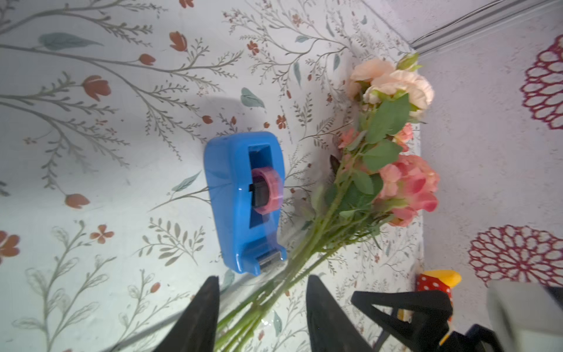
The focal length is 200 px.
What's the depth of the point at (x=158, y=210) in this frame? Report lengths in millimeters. 148 millimeters
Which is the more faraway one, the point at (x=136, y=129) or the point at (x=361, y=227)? the point at (x=361, y=227)
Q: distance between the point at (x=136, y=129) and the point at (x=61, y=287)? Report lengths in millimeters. 101 millimeters
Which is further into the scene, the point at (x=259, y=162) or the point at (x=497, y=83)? the point at (x=497, y=83)
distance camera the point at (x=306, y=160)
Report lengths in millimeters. 253 millimeters
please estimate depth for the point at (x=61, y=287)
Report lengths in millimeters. 118 millimeters
